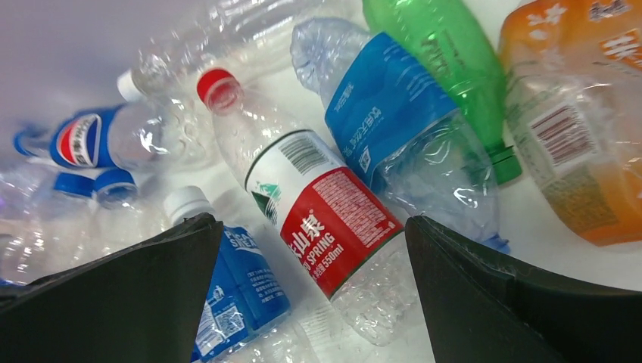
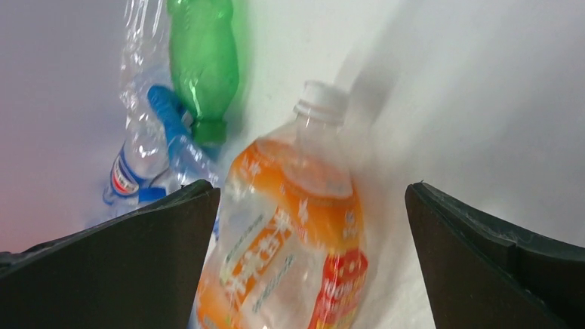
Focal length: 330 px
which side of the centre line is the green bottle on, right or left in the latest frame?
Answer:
left
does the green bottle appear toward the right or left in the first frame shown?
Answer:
right
